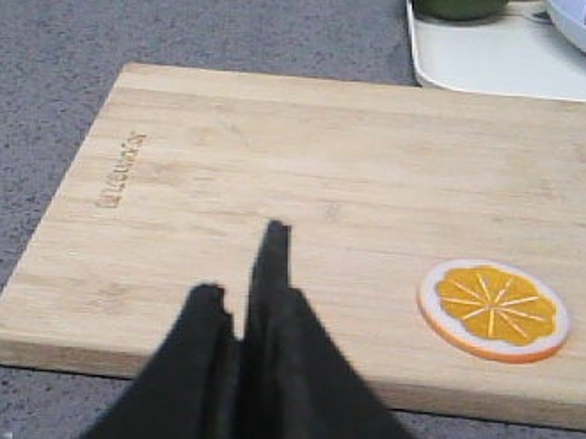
<question>How much more distant than pixel column 514, row 320 is pixel column 409, row 36?</question>
<answer>roughly 253 millimeters</answer>
<question>Guess how far pixel column 315, row 391 is from the lens.</question>
<answer>roughly 91 millimeters</answer>
<question>Work out which of pixel column 95, row 343 and pixel column 4, row 198 is closer to the camera.</question>
<answer>pixel column 95, row 343</answer>
<question>How far does pixel column 576, row 237 lie from the point of view of this shot?</question>
<answer>roughly 406 millimeters</answer>
<question>Give an estimate of the distance between pixel column 130, row 242 and pixel column 514, row 320.</question>
<answer>roughly 162 millimeters</answer>
<question>Give me the depth of pixel column 130, row 242.</question>
<answer>roughly 378 millimeters</answer>
<question>How far is it from pixel column 576, row 237 over to pixel column 315, row 391?</question>
<answer>roughly 340 millimeters</answer>
<question>Estimate the true distance between pixel column 409, row 36 and pixel column 95, row 343.</question>
<answer>roughly 359 millimeters</answer>
